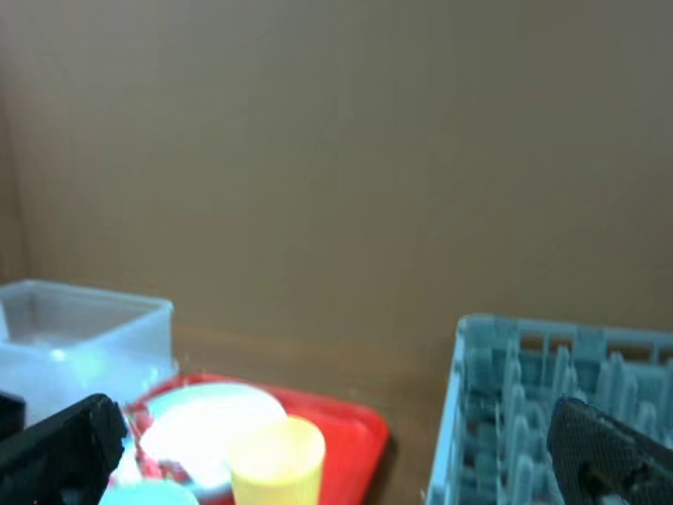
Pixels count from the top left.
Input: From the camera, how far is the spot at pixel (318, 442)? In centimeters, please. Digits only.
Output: 35.9
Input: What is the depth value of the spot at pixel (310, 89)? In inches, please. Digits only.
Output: 24.7
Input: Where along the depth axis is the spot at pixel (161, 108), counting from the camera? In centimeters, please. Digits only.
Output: 72.4
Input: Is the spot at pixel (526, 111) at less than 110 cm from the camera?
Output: Yes.
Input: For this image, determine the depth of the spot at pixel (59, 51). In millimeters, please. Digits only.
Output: 772
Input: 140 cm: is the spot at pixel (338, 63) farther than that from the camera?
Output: No.
